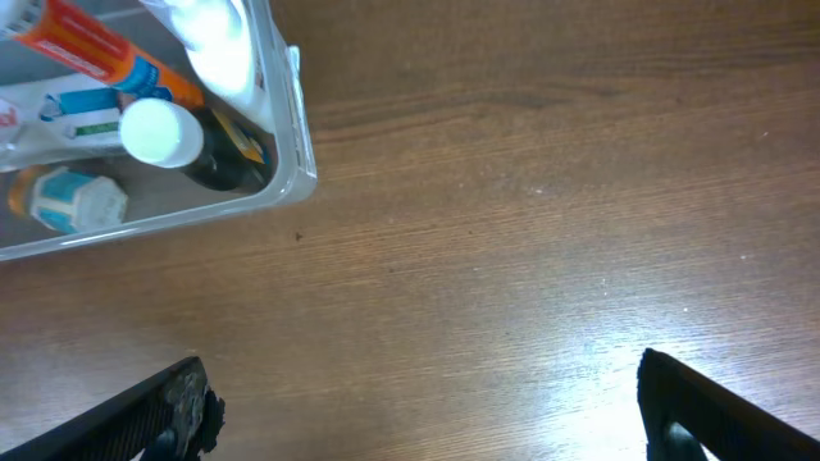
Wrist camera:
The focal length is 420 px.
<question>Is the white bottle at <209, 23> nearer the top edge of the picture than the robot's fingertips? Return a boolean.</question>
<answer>True</answer>
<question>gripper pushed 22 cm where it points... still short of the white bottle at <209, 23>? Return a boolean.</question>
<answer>False</answer>
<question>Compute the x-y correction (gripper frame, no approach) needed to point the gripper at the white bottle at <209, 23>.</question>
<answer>Left: 8.7 cm, up: 7.8 cm</answer>
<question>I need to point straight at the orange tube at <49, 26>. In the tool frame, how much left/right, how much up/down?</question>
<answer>Left: 15.4 cm, up: 7.7 cm</answer>
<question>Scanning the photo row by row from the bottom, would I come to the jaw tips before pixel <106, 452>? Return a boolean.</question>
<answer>False</answer>
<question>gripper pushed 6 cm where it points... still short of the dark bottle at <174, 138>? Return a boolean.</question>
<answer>True</answer>
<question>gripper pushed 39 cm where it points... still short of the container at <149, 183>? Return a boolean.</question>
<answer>False</answer>
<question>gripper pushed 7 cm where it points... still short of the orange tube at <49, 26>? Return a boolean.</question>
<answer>True</answer>
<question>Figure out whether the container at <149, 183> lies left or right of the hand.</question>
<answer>left</answer>
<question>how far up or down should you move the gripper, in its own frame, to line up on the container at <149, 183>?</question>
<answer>Down: 2.4 cm</answer>
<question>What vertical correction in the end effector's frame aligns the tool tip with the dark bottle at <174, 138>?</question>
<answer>Up: 3.1 cm</answer>
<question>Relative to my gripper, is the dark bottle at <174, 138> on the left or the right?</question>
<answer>left</answer>
